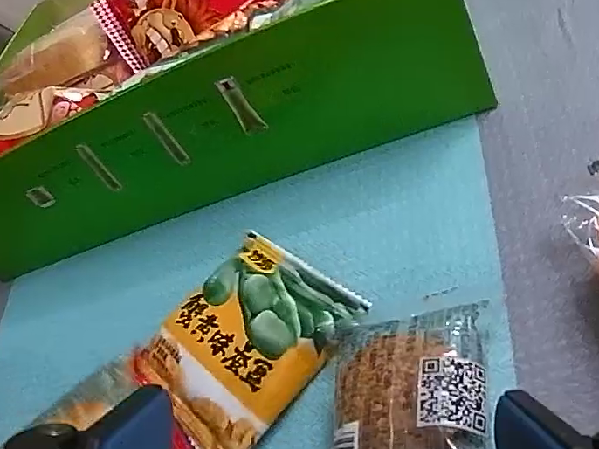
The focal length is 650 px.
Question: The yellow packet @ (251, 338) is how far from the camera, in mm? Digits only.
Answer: 213

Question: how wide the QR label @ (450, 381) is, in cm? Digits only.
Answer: 1.9

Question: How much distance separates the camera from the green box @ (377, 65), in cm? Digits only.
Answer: 23.6

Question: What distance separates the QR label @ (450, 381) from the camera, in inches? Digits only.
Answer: 6.6

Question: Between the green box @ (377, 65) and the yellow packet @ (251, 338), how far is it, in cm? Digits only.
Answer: 11.0

